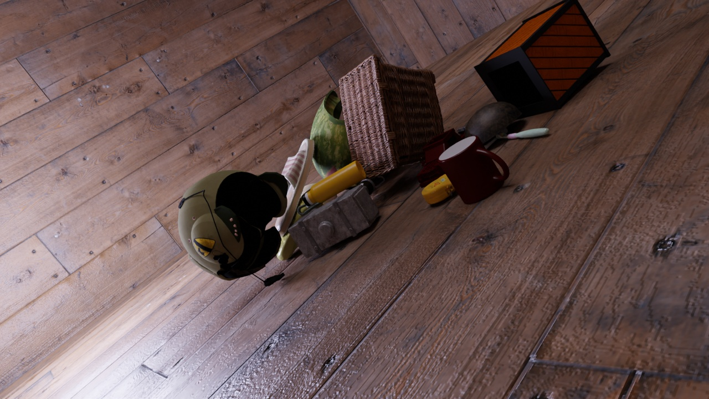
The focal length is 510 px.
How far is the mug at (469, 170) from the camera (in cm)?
79.2
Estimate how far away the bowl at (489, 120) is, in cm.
101.8
